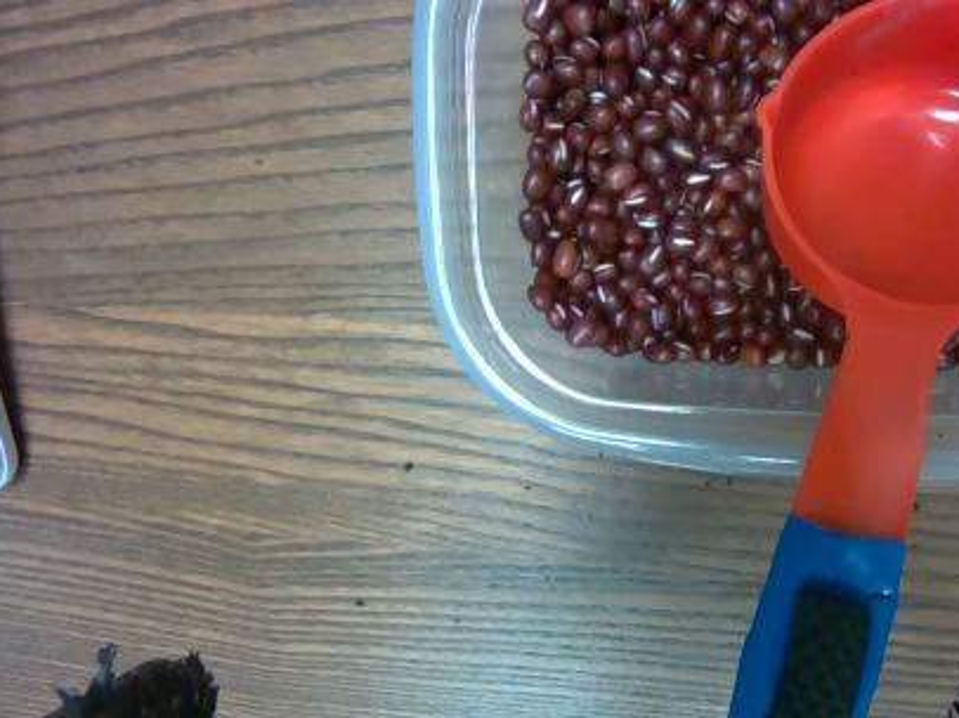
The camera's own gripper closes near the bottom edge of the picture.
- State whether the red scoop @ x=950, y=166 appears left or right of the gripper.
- Right
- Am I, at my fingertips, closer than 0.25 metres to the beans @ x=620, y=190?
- Yes
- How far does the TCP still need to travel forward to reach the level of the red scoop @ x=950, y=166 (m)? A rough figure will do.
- 0.09 metres
